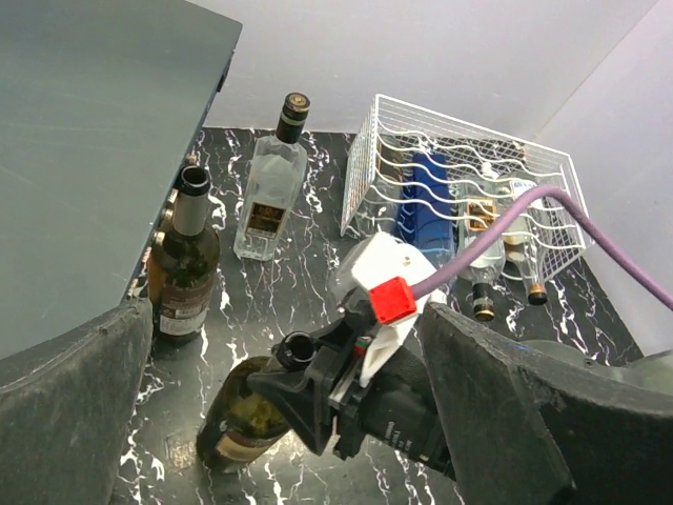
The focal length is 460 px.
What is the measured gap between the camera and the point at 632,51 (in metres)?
0.89

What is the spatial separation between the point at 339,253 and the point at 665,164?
23.21 inches

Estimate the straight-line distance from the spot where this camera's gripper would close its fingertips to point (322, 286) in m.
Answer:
0.56

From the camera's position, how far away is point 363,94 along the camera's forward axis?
0.87m

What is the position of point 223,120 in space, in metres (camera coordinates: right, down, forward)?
(-0.208, -0.242, 0.819)

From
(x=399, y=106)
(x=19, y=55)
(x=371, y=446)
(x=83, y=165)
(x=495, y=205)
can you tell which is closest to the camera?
(x=83, y=165)

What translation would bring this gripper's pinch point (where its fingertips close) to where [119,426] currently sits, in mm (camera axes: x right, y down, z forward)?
(-41, 28, -32)

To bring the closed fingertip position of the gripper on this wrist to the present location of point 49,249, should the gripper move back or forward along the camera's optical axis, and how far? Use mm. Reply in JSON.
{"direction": "forward", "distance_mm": 134}

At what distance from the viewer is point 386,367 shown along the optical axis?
11.06 inches

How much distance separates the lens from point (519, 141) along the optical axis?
1.09 metres

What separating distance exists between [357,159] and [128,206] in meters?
0.53

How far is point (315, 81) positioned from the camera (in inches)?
32.00

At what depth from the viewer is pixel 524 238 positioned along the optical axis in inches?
34.56

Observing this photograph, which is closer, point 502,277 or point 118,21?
point 118,21

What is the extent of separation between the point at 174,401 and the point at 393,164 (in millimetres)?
495

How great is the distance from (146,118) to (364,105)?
23.09 inches

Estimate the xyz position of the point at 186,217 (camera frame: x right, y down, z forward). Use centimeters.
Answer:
(-13.6, -3.2, 39.9)

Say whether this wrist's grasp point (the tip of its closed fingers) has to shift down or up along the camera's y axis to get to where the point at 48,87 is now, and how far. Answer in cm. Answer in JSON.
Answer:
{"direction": "up", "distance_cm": 15.4}

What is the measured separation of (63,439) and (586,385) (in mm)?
100

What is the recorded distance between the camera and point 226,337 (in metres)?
0.61

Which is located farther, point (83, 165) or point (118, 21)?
point (118, 21)

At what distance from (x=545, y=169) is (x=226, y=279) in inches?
31.13

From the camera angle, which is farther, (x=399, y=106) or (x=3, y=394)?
(x=399, y=106)

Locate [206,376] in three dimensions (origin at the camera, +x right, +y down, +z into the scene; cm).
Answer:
(-16.9, 16.0, 57.3)

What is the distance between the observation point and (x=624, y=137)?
0.91 metres

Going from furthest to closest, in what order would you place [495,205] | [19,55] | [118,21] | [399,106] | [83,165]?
1. [399,106]
2. [495,205]
3. [118,21]
4. [19,55]
5. [83,165]

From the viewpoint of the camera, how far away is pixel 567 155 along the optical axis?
3.269ft
